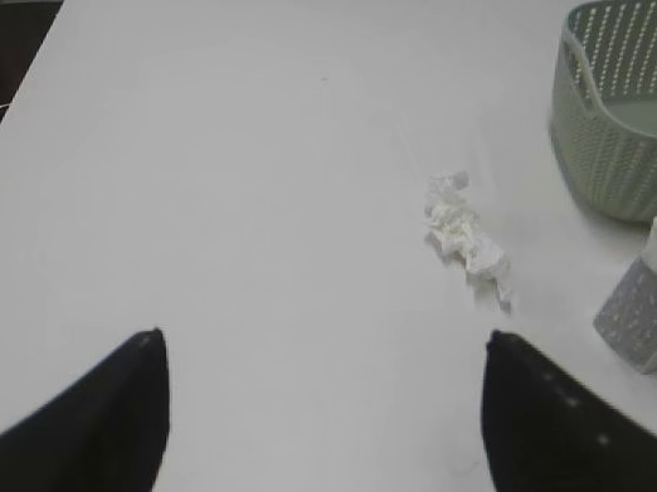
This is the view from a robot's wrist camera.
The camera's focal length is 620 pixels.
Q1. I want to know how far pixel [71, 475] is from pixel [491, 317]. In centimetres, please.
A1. About 35.2 centimetres

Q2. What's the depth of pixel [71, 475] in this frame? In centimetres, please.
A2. About 8.0 centimetres

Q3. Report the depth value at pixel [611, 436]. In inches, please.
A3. About 3.3 inches

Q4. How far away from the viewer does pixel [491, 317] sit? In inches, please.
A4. About 15.9 inches

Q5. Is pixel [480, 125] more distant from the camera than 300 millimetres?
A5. Yes

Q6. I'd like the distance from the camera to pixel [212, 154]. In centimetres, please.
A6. About 50.1 centimetres

